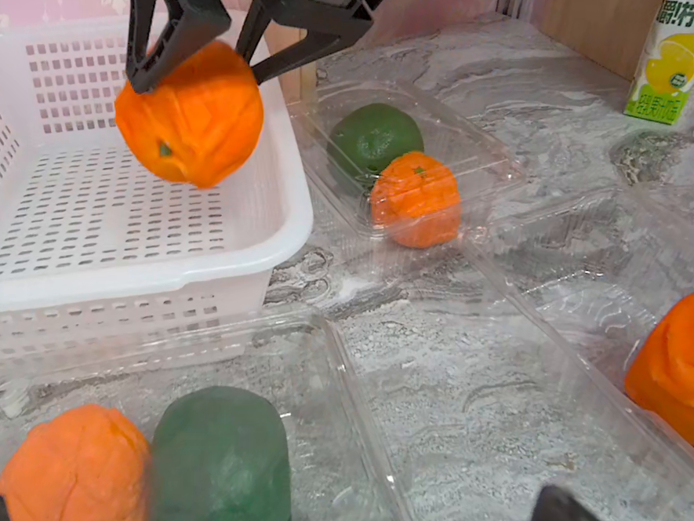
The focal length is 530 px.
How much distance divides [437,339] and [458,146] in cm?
22.6

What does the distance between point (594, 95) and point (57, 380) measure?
22.63 inches

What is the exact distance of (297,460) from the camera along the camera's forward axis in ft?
0.91

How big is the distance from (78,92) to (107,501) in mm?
394

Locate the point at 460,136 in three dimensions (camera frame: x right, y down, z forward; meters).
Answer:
(0.105, -0.113, 0.521)

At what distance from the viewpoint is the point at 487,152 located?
1.650 ft

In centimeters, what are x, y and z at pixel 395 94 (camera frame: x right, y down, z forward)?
(5.1, -17.5, 59.2)

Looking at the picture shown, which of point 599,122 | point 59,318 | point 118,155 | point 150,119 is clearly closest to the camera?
point 59,318

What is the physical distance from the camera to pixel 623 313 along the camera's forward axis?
0.37 metres

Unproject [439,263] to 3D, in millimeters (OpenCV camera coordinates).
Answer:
(63, 0, 393)

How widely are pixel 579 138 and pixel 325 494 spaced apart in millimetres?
408

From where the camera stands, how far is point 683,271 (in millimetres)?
398

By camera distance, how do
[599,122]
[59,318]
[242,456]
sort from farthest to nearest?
[599,122]
[59,318]
[242,456]

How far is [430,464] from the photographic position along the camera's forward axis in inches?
11.10

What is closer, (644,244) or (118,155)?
(644,244)

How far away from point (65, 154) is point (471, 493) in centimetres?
43.4

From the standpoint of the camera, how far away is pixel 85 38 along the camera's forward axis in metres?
0.45

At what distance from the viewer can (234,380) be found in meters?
0.31

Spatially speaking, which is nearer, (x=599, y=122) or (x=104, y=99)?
(x=104, y=99)

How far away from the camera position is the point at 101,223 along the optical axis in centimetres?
39.6

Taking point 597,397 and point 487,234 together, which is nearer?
point 597,397

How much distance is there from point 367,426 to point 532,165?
297mm

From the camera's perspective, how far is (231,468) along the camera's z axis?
0.20 m
